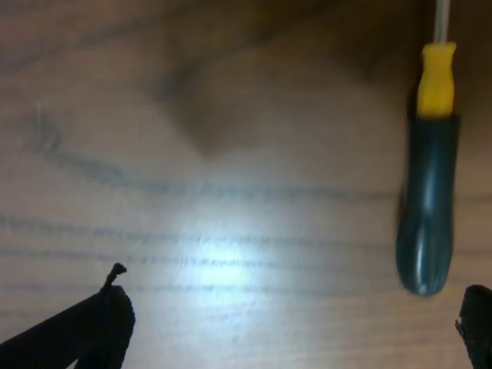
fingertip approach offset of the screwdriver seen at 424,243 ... 1.6 inches.
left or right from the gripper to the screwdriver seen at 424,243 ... Right.
